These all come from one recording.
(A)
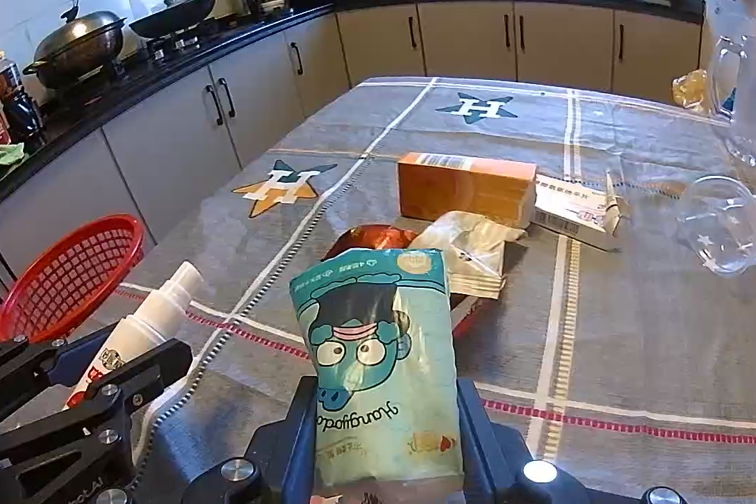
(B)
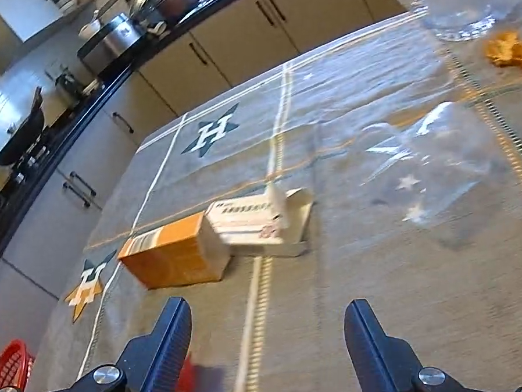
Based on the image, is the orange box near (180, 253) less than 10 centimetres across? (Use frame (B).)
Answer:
Yes.
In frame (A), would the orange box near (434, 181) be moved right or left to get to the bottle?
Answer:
Left.
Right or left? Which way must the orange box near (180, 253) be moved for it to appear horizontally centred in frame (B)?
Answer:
Right.
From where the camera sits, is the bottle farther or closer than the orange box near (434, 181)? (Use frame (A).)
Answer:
Closer.
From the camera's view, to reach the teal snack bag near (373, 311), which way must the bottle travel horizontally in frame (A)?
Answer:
Right.
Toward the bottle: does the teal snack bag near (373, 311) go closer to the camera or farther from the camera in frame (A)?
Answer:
Farther.
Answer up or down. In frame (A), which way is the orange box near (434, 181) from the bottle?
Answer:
Up.
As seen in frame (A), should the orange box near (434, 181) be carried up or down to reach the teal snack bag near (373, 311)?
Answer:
Down.
